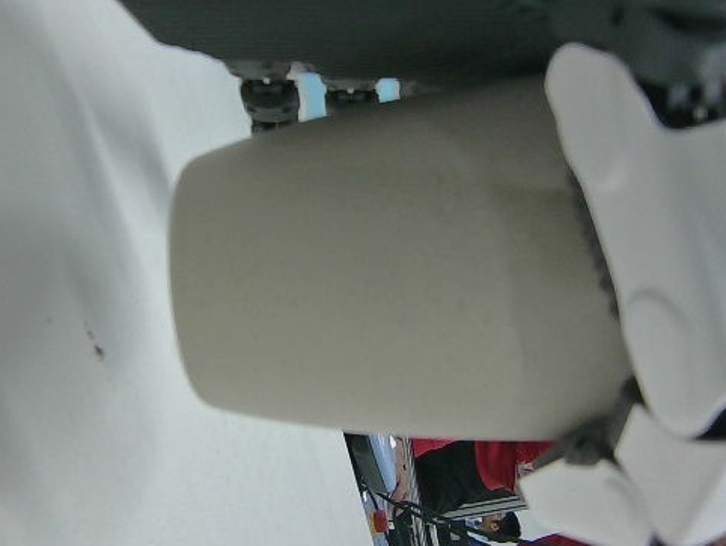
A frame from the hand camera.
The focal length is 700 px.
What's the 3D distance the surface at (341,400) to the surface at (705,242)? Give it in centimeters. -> Roughly 6.6cm.
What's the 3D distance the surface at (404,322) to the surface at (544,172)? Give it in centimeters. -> Roughly 3.1cm.
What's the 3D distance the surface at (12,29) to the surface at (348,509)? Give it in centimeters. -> Roughly 45.2cm.
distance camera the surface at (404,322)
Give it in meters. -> Roughly 0.109m.
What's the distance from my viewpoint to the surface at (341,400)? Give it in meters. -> Roughly 0.120m.
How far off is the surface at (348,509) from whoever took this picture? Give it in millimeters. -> Roughly 554mm.
